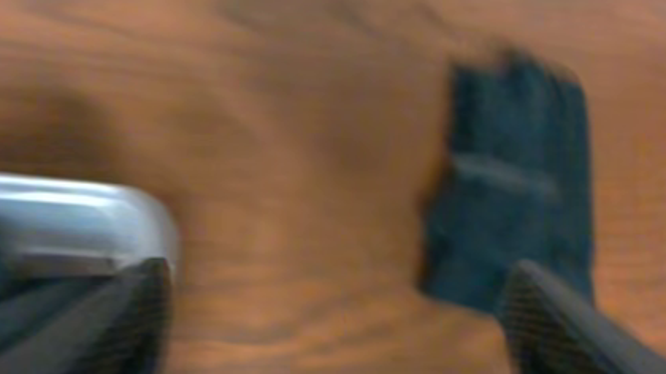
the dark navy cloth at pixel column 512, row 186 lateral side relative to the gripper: right
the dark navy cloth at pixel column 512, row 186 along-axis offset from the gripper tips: 0.277 meters
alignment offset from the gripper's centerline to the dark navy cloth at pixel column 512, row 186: 0.139 meters right, then 0.153 meters down
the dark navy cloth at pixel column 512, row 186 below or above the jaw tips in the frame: above
